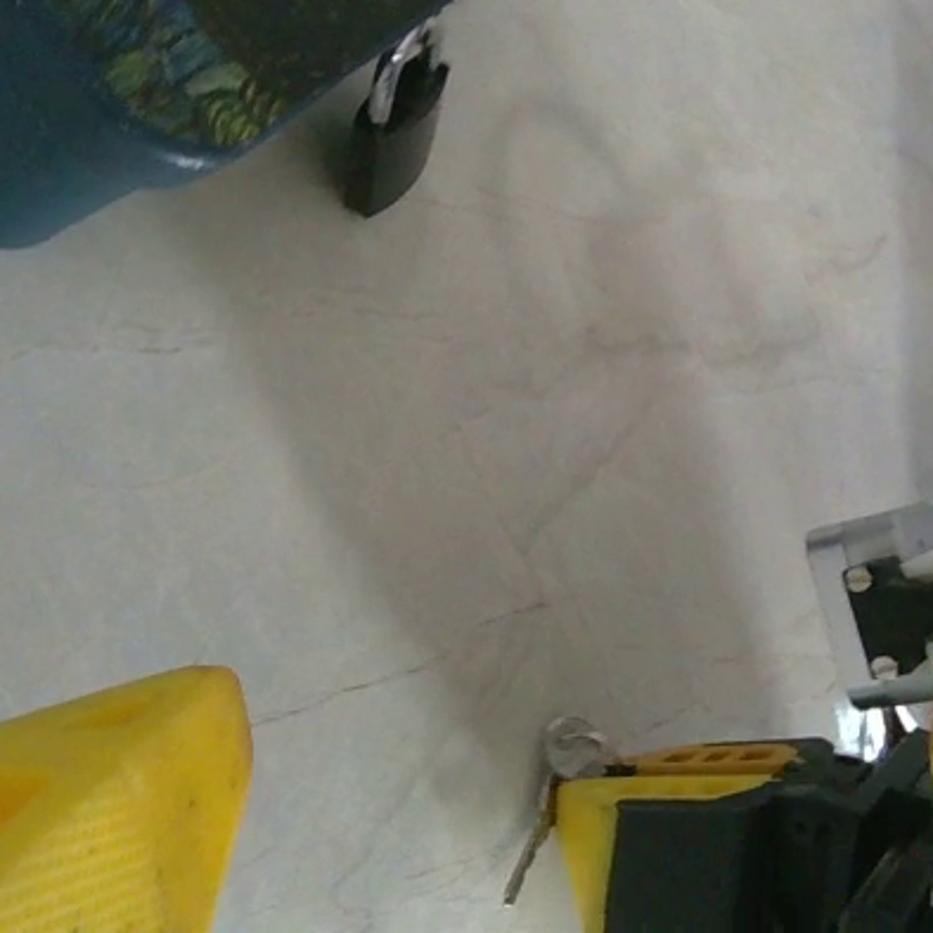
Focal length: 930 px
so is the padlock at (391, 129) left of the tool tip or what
yes
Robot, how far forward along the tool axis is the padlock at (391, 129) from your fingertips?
5.5 in
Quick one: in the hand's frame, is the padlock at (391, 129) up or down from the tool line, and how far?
up 1.2 in
